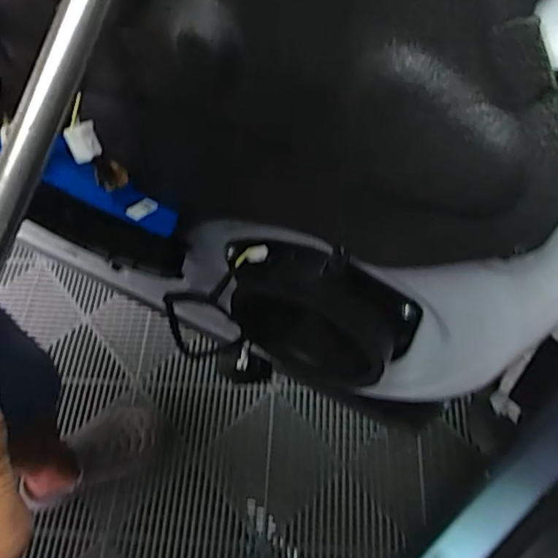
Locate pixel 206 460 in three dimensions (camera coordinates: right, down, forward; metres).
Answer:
(-0.140, 0.350, 1.015)

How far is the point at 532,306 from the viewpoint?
1.011 feet

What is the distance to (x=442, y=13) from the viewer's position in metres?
0.197

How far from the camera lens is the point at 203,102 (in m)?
0.295

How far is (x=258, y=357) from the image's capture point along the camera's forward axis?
1.713 feet

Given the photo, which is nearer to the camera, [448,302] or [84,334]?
[448,302]

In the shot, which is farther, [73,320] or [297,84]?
[73,320]

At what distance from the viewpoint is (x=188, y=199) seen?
41.4 centimetres

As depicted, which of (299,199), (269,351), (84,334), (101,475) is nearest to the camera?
(299,199)

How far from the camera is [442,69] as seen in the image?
0.693 feet

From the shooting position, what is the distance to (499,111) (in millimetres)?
212

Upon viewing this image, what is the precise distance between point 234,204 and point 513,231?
20.1 cm

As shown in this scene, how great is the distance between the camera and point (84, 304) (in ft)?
3.860

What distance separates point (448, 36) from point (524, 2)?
0.095 ft

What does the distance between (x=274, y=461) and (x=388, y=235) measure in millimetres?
816

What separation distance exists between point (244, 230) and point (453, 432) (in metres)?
0.792

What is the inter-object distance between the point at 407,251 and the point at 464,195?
0.064m

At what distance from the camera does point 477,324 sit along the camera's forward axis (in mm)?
359

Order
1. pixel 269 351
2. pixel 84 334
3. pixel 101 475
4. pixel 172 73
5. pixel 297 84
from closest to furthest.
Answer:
pixel 297 84 → pixel 172 73 → pixel 269 351 → pixel 101 475 → pixel 84 334

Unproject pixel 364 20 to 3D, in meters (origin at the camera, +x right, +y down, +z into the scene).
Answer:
(0.034, -0.105, 0.213)

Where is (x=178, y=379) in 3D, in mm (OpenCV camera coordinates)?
(-209, 209, 1095)

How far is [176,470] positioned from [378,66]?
3.085 ft

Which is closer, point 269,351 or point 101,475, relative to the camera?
point 269,351
